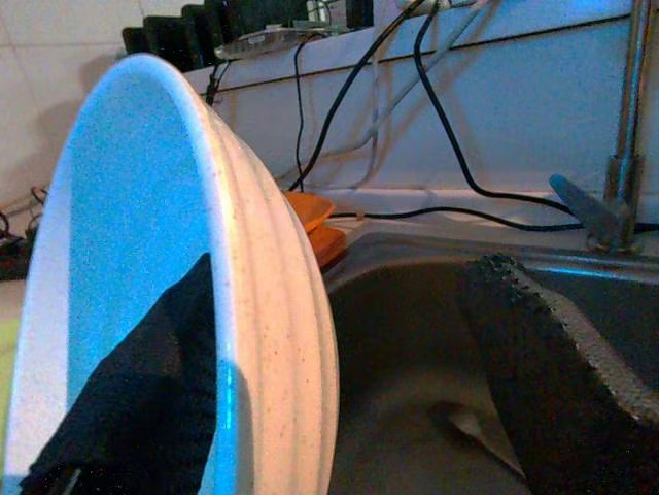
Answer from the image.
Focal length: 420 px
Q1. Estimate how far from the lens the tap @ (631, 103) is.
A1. Its depth is about 13.8 in.

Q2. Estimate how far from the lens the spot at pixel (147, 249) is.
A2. Its depth is about 6.8 in.

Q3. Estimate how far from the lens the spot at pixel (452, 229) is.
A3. Its depth is about 19.8 in.

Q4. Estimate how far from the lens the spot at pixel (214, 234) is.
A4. Its depth is about 2.5 in.

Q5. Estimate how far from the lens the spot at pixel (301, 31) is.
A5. Its depth is about 21.0 in.

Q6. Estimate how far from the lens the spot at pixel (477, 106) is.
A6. Its depth is about 17.6 in.

